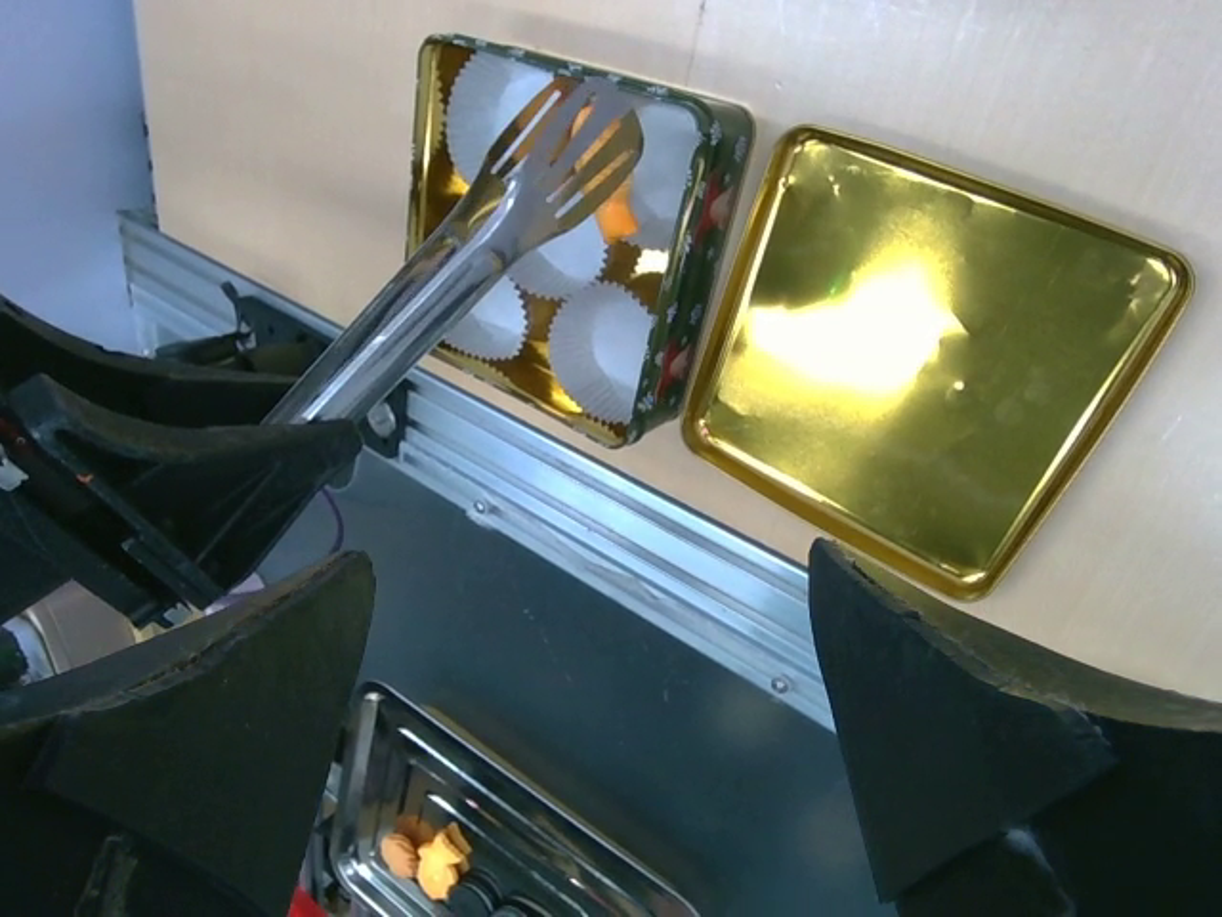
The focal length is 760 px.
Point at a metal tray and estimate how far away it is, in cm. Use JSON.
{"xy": [409, 765], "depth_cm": 64.3}
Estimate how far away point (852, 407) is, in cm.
36.9
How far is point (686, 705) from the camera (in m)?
0.498
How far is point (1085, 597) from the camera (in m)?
0.338
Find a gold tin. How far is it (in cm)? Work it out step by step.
Position in the image: (930, 339)
Endpoints: (726, 295), (1097, 437)
Size in the image = sqrt((1097 - 726)^2 + (437 - 295)^2) = 397 px
Physical size ≈ 17.8 cm
Distance from the camera = focal length * physical size / size in the image = 760 * 17.8 / 397 = 34.1 cm
